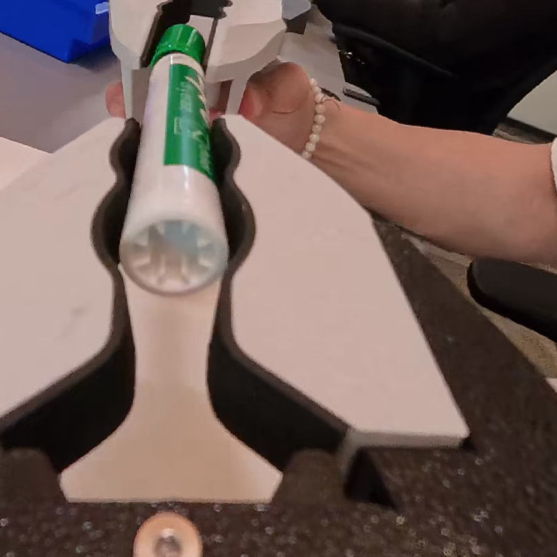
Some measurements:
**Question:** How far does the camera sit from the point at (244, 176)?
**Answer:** The depth is 10.3 centimetres.

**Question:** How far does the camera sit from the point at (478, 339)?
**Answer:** The depth is 8.3 centimetres.

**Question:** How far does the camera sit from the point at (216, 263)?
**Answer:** The depth is 9.3 centimetres.

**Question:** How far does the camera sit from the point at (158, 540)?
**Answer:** The depth is 5.6 centimetres.

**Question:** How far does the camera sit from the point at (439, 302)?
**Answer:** The depth is 8.7 centimetres.

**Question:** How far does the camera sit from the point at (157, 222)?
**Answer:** The depth is 8.8 centimetres.

